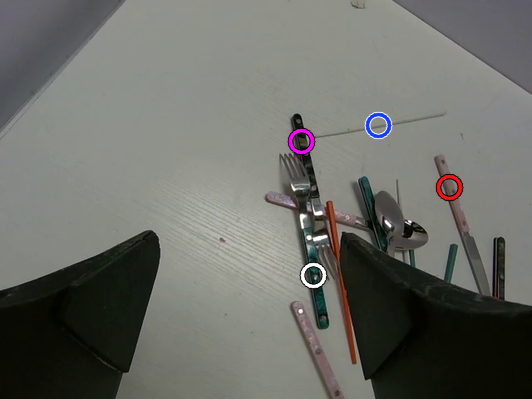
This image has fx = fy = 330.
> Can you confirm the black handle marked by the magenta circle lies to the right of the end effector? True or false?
True.
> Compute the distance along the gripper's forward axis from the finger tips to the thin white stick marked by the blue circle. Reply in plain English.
Approx. 0.293 m.
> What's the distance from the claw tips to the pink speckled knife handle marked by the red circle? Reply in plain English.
Around 0.417 m to the pink speckled knife handle marked by the red circle.
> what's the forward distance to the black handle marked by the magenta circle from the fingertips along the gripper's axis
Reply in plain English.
0.235 m along the approach axis.
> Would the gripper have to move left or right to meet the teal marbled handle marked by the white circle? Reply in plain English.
My answer: right.
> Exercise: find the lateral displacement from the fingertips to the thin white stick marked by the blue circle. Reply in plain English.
Approximately 0.171 m to the right.
